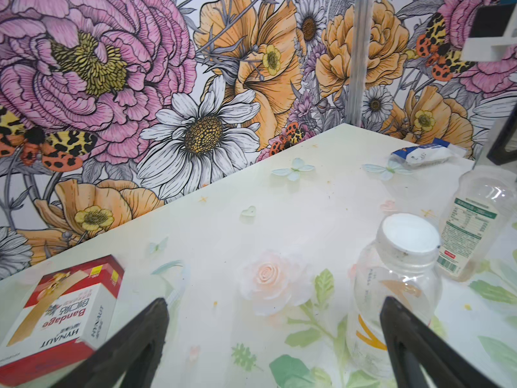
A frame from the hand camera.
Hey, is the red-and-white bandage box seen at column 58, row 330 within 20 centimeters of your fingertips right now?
no

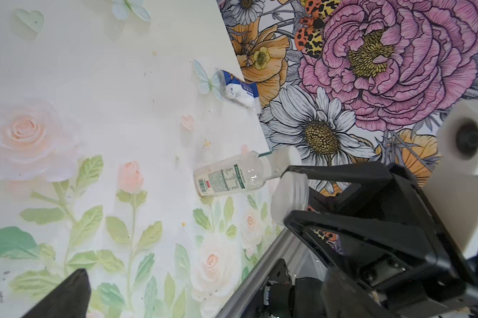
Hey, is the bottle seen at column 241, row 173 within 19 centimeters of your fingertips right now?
no

